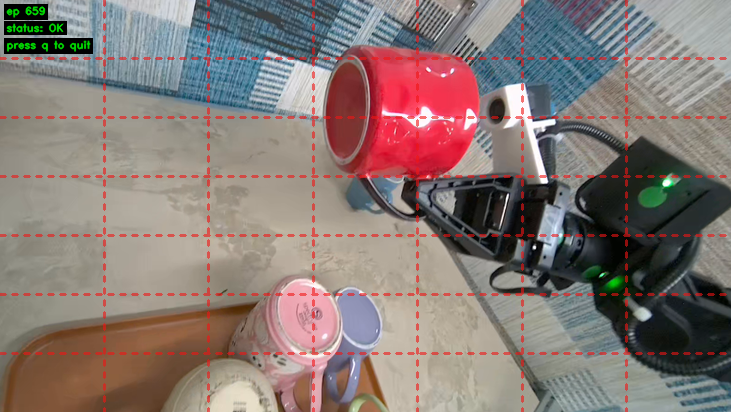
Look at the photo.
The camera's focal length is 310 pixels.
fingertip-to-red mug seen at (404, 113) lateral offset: 5 cm right
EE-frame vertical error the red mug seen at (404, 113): 6 cm up
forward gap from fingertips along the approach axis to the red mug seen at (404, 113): 14 cm
